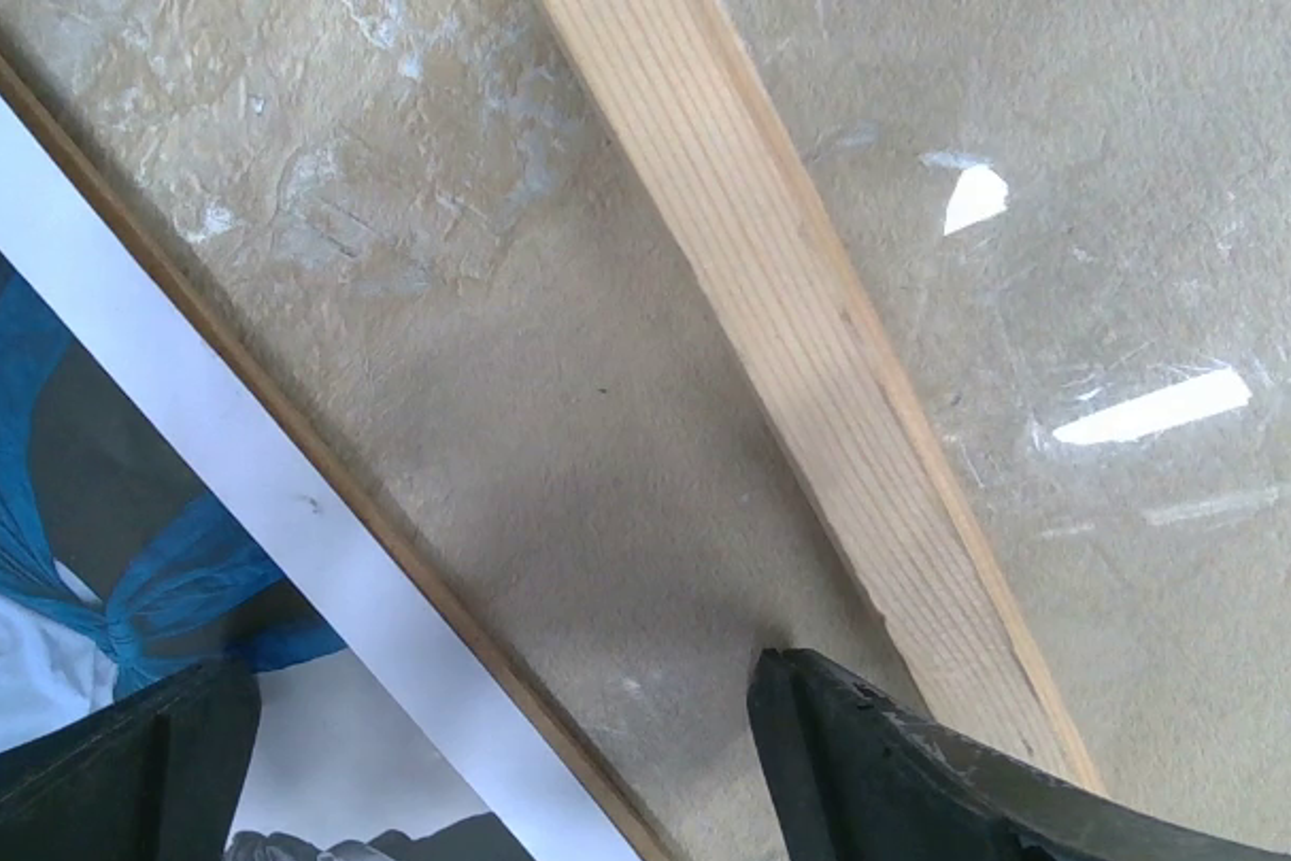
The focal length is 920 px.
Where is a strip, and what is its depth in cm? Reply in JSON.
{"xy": [658, 52], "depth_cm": 11.1}
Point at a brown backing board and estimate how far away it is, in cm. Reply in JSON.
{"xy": [1, 73], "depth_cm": 12.0}
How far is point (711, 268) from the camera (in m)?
0.119
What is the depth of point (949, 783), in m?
0.089
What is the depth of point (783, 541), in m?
0.144
